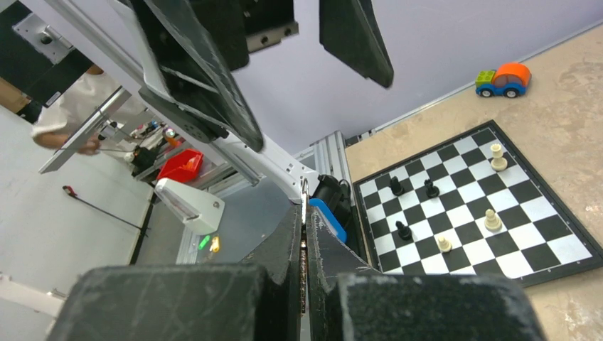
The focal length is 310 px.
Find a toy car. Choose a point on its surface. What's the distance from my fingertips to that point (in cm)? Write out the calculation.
Where the fingertips would meet: at (303, 229), depth ≈ 14.8 cm
Toy car: at (505, 81), depth ≈ 63.4 cm
Forward = object depth − fingertip depth = 63.4 − 14.8 = 48.6 cm
Right of the fingertips ≈ 41.4 cm
Down from the fingertips ≈ -22.0 cm
Straight-line distance = √(forward² + right² + down²) = √(48.6² + 41.4² + (-22.0)²) = 67.5 cm
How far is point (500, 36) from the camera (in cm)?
70.0
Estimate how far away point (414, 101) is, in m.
0.822
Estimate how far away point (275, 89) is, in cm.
79.7
